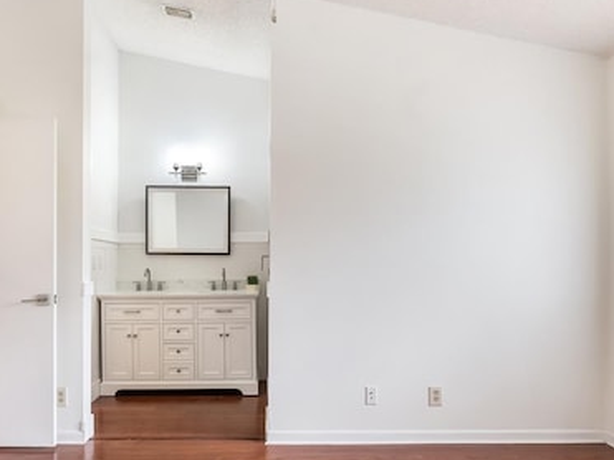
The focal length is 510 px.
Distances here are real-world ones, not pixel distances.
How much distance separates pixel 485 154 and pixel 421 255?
0.80 metres

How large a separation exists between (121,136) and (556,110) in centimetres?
395

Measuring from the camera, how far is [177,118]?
5.34m

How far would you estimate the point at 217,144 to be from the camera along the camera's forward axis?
5.36 meters

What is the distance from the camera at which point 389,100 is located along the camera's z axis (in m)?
3.58

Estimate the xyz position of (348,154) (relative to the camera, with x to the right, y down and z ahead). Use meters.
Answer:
(0.26, -0.49, 3.51)

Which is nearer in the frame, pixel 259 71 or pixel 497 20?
pixel 497 20

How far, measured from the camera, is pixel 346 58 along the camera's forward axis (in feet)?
11.7

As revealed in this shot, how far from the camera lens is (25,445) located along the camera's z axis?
3088mm

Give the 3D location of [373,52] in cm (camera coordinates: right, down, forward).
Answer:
(43, -118, 360)

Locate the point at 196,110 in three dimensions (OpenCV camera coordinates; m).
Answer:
(-1.17, -1.24, 5.36)

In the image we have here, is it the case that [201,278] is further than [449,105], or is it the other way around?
[201,278]

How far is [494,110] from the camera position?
3635 mm

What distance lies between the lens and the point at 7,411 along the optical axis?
3097 millimetres

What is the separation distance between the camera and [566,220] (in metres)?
3.59

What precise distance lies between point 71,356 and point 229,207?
2.39m

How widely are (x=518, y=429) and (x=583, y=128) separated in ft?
6.80

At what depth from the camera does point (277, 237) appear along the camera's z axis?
341 cm

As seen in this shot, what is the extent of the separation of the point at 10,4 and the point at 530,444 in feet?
15.1

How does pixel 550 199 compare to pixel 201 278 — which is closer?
pixel 550 199

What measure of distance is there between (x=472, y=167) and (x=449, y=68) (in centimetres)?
69
